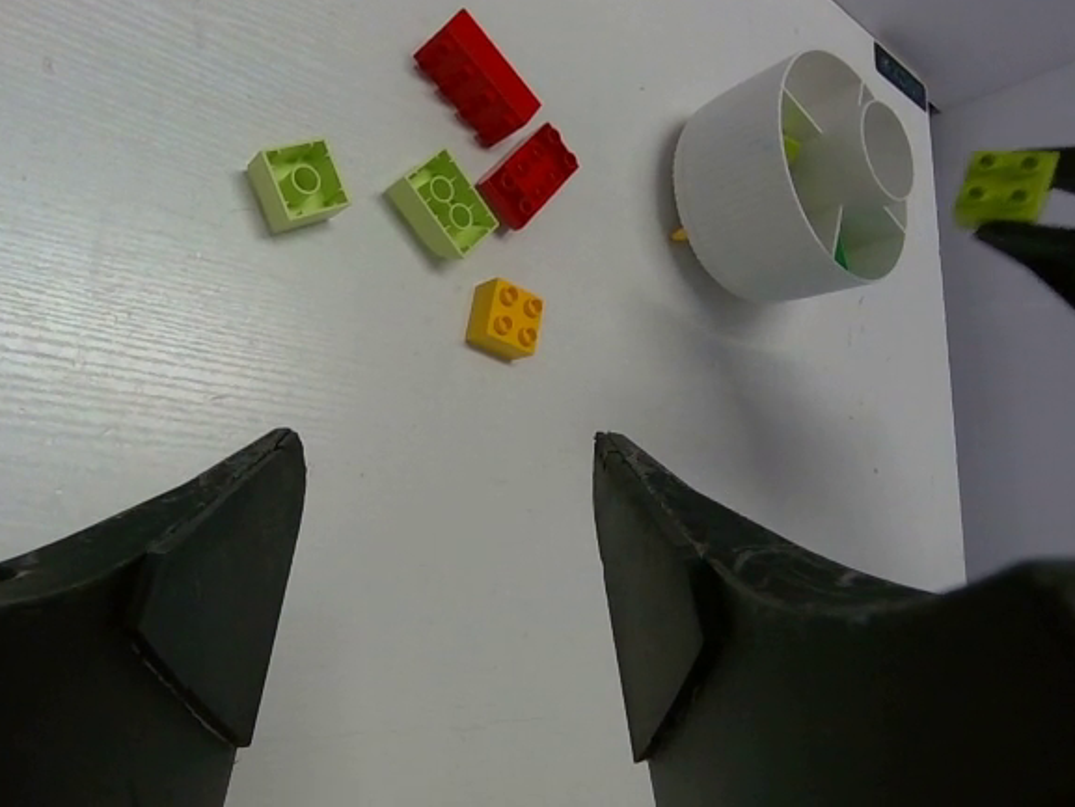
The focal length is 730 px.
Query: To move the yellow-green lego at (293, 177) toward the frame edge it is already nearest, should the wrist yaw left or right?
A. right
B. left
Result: A.
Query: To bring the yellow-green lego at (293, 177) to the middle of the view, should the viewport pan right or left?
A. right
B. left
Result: B.
